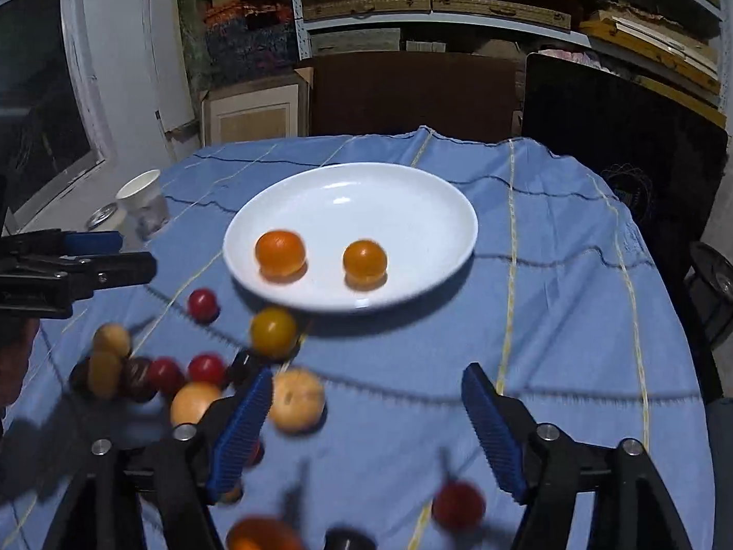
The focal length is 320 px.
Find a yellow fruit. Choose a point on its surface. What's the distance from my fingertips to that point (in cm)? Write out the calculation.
Where the fingertips would meet: pixel (371, 374), depth ≈ 12.9 cm
Yellow fruit: pixel (274, 331), depth ≈ 21.7 cm
Ahead = object depth - fingertip depth = 21.7 - 12.9 = 8.8 cm
Right of the fingertips ≈ -6.8 cm
Down from the fingertips ≈ -0.5 cm
Straight-line distance = sqrt(ahead^2 + right^2 + down^2) = sqrt(8.8^2 + (-6.8)^2 + (-0.5)^2) = 11.1 cm
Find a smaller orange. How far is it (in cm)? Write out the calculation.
Location: (364, 261)
Opposite edges: (343, 265), (386, 265)
Apparent size = 386 - 343 = 43 px
True size ≈ 3.6 cm
Distance from the camera = focal length * true size / apparent size = 320 * 3.6 / 43 = 26.8 cm
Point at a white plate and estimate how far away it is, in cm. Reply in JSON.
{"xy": [418, 203], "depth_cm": 36.4}
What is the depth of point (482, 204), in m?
0.371
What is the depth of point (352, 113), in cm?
118.3
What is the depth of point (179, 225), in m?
0.402
